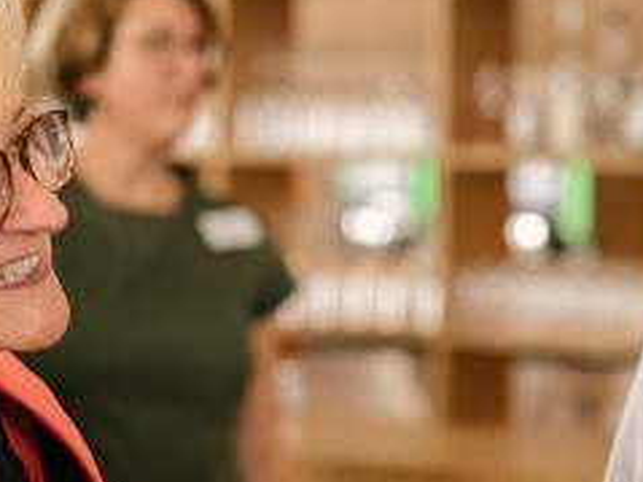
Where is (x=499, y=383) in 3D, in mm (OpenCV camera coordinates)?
(428, 344, 5851)

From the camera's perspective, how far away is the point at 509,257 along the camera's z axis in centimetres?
601

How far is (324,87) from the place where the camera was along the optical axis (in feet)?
20.3

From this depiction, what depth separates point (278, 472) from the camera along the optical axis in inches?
154

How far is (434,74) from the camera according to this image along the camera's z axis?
5813mm

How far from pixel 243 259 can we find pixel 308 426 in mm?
1245

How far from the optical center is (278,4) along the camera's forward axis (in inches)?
247

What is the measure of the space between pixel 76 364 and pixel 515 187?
125 inches

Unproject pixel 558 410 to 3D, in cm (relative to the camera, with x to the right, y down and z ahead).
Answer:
(57, 41, 586)

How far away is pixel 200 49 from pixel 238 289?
40 cm

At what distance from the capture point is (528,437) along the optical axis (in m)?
5.01

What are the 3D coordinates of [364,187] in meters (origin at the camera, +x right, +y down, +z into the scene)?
(0.12, -0.15, 6.86)

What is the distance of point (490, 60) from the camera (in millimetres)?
5891

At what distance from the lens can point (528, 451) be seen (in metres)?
4.71

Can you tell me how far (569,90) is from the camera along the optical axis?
580 centimetres
